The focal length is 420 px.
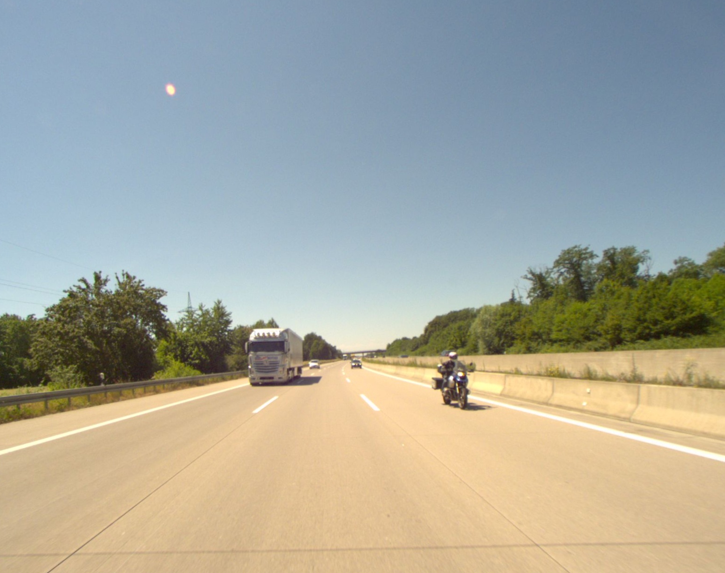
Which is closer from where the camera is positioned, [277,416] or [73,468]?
[73,468]

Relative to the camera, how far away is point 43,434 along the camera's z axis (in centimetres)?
931

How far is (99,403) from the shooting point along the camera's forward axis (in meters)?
16.5

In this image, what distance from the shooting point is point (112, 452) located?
7.21 metres

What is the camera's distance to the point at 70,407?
563 inches

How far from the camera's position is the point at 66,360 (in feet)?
82.2

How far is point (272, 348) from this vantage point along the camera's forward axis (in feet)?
95.5

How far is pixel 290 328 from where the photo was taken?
99.1ft

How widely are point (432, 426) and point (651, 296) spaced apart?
4617 cm

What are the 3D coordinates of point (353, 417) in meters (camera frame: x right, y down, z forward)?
(-0.30, 3.72, 11.64)

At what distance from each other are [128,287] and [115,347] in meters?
5.87

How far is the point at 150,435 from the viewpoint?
29.8 ft

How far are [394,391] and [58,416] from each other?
14.0 metres

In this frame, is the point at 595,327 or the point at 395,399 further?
the point at 595,327

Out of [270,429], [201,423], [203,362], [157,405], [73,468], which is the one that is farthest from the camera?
[203,362]

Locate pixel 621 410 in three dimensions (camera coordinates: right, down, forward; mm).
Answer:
(5887, 2905, 10071)

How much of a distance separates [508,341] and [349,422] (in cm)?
7159

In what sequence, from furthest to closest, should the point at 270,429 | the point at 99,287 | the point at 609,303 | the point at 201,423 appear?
1. the point at 609,303
2. the point at 99,287
3. the point at 201,423
4. the point at 270,429

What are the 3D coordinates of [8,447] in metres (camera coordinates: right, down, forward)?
(-7.51, 3.32, 7.76)

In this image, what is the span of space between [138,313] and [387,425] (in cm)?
2475

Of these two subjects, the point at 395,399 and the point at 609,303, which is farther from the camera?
the point at 609,303

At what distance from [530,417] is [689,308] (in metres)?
41.4

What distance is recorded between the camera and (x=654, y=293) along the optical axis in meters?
46.8
